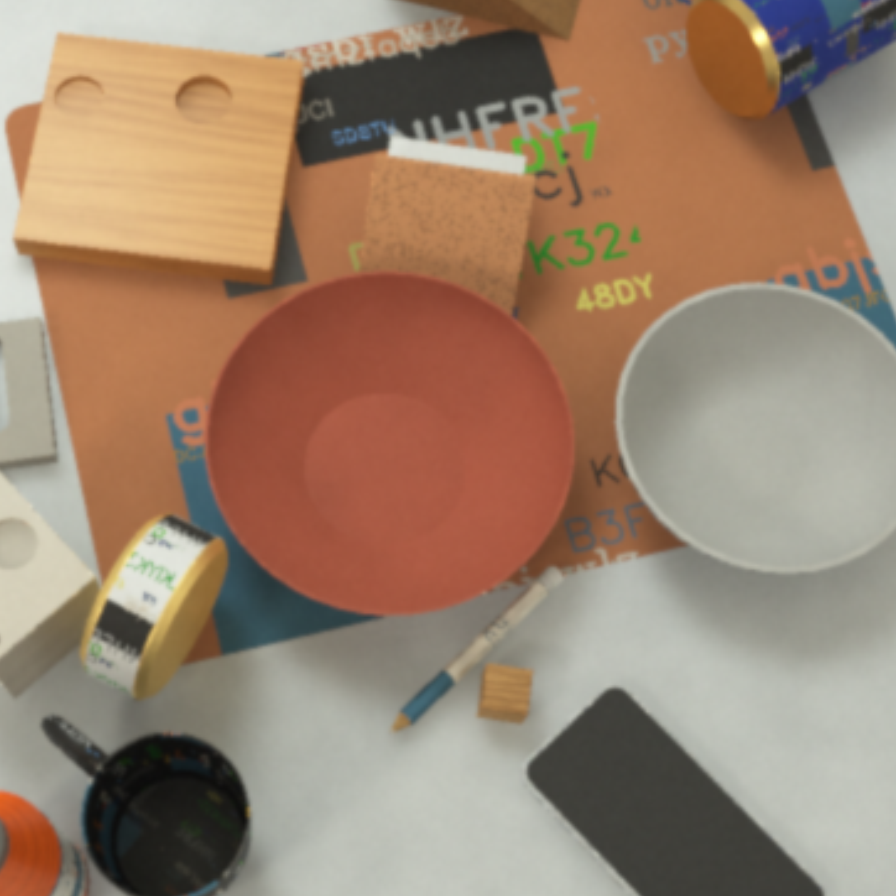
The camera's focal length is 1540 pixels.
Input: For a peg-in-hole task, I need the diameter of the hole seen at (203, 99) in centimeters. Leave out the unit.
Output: 3.1
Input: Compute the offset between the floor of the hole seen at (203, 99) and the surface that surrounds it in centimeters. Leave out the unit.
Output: 0.7
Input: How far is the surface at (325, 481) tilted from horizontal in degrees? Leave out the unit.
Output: 0
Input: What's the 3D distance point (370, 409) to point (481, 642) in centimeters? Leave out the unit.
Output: 13.6
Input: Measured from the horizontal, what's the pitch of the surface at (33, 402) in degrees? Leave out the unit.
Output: 0
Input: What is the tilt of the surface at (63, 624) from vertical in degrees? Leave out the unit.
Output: 0
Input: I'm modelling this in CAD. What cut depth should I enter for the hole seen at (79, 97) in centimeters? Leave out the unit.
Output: 0.4
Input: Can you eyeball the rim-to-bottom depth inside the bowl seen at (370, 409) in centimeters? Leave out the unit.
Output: 4.2
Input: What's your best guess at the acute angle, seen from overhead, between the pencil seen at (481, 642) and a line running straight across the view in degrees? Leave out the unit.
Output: 46
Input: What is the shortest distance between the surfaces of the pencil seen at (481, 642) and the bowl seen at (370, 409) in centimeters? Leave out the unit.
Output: 2.7
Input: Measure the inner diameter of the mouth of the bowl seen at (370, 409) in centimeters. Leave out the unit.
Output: 17.7
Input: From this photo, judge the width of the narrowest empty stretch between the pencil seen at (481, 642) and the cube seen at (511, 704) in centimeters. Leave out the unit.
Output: 0.5
